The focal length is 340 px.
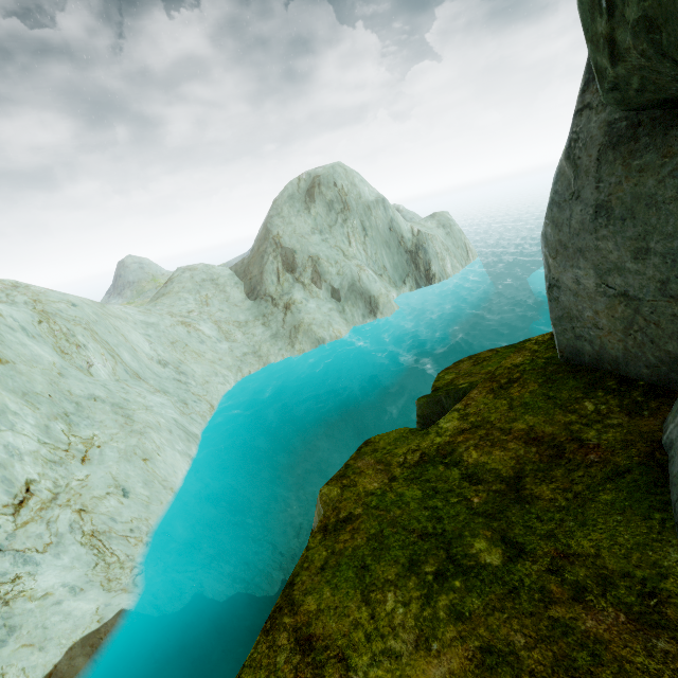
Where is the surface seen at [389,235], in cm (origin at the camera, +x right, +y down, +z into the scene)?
(510, -1046, 3434)

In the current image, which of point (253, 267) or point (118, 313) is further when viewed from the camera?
point (253, 267)

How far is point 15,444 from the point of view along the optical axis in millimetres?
11453

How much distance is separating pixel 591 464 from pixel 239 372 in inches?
900

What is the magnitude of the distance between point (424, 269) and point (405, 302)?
163 inches

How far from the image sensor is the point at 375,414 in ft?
81.1

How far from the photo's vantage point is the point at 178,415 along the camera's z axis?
17.4m

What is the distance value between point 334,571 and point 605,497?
2405 millimetres

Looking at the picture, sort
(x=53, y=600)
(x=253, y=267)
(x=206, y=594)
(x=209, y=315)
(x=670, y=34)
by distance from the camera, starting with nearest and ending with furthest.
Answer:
(x=670, y=34)
(x=53, y=600)
(x=206, y=594)
(x=209, y=315)
(x=253, y=267)

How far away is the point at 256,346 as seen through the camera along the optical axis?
25.8 metres

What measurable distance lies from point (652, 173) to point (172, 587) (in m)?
15.0

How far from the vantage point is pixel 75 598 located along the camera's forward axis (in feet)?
31.8

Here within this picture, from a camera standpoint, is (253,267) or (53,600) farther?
(253,267)

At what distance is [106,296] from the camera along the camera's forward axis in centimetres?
4981

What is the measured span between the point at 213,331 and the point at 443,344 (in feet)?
64.7

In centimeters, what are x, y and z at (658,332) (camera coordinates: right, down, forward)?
(304, -7, 322)

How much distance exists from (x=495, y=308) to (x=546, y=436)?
39.1 m

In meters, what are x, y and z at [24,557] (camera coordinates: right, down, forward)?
(-9.26, 6.45, 9.99)

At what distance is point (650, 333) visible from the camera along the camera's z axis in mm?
3301

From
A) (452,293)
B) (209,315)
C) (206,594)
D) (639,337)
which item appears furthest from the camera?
(452,293)

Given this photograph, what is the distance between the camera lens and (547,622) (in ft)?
7.02

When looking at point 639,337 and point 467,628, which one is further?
point 639,337

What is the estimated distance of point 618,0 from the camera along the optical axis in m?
1.97
